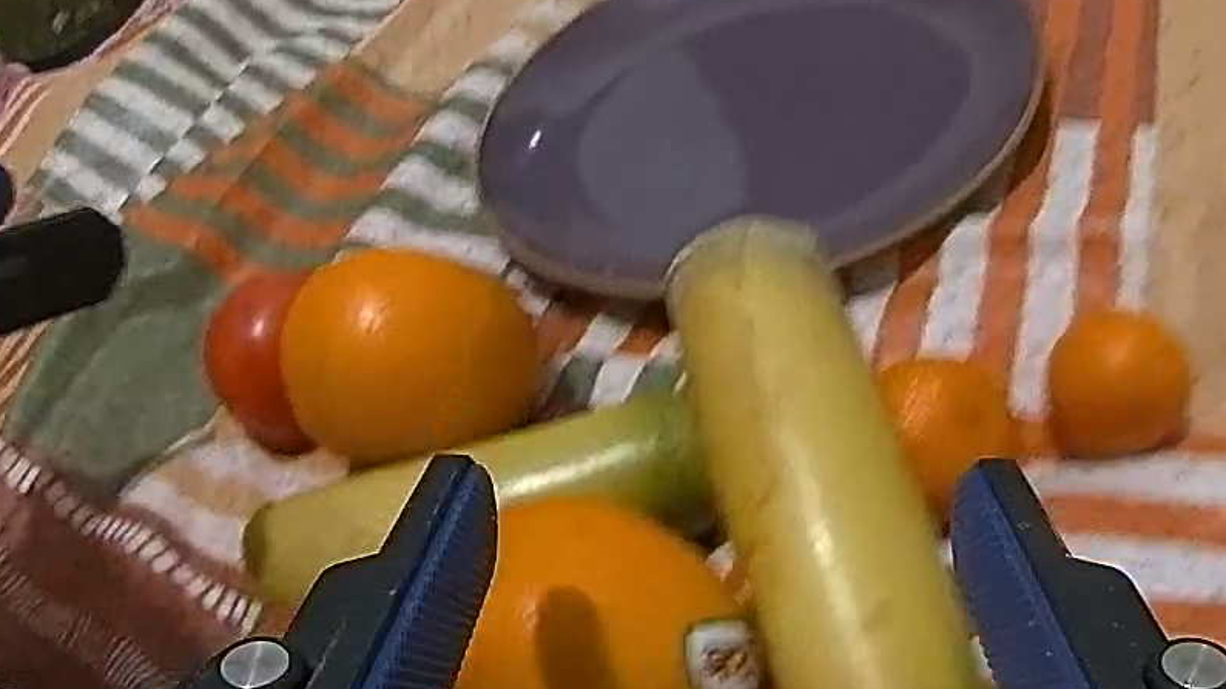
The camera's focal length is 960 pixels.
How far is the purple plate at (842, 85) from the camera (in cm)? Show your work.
Real size: about 19.0 cm
Edge pixels: (478, 155), (1040, 58)
Apparent size = sqrt((1040 - 478)^2 + (155 - 58)^2) = 570 px
Distance from the camera = focal length * real size / apparent size = 960 * 19.0 / 570 = 32.0 cm
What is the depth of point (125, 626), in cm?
19.7
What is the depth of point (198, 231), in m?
0.329
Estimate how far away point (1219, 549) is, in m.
0.175
